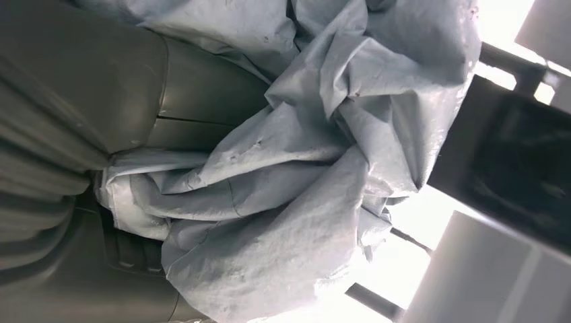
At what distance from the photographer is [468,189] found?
0.32 m

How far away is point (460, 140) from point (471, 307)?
1.96 meters

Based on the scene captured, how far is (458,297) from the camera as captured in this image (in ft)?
5.88

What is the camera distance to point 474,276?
5.901 feet

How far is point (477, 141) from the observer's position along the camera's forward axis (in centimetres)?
32.0

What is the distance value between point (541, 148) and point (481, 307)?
1945 mm

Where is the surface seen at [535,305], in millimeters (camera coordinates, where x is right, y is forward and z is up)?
(1508, 1729, -842)

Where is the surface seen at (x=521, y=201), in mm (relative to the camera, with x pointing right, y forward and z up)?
(257, 311, -39)

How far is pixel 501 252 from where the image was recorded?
1.80 meters

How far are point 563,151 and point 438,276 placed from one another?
1.81 meters

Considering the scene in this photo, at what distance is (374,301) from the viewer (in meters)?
1.89

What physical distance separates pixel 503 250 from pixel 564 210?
1907 mm

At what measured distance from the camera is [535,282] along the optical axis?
174.5 cm

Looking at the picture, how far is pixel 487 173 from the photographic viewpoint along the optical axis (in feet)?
1.04

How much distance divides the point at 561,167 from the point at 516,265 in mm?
1954

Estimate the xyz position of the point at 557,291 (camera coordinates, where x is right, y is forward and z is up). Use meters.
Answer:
(1.632, 1.722, -0.749)

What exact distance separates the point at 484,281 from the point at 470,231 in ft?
1.02

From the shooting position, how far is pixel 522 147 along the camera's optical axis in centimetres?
31.5
